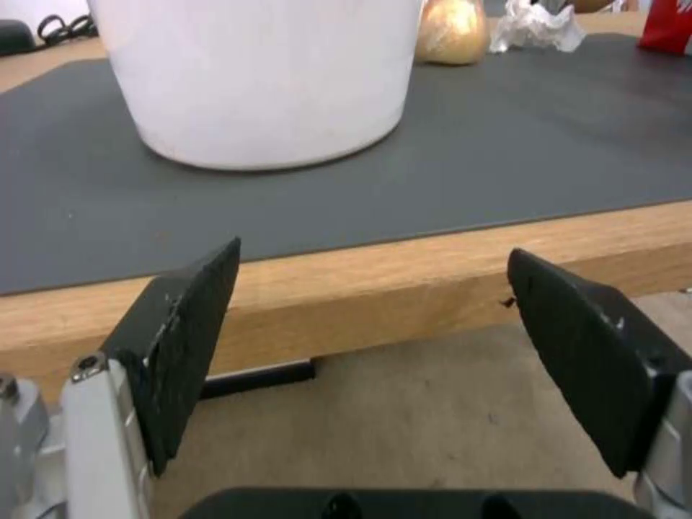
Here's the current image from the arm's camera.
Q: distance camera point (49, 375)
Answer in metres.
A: 0.124 metres
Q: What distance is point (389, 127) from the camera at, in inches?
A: 9.0 inches
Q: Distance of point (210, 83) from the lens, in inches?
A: 6.5 inches
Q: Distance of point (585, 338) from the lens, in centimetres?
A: 8.6 centimetres
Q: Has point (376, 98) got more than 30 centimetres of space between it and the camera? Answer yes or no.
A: no
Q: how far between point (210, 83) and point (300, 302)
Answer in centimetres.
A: 9.5 centimetres
